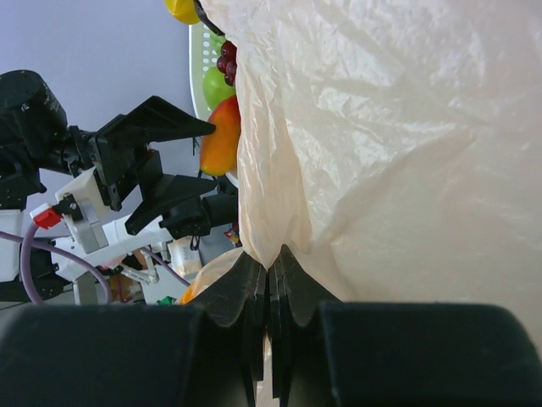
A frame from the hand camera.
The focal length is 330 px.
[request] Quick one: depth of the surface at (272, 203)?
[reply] 13.7 cm
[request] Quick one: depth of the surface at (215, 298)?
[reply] 8.1 cm
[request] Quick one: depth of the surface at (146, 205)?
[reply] 40.3 cm
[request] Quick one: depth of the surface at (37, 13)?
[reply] 59.4 cm
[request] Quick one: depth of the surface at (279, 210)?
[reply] 13.9 cm
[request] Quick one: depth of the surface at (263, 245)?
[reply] 12.2 cm
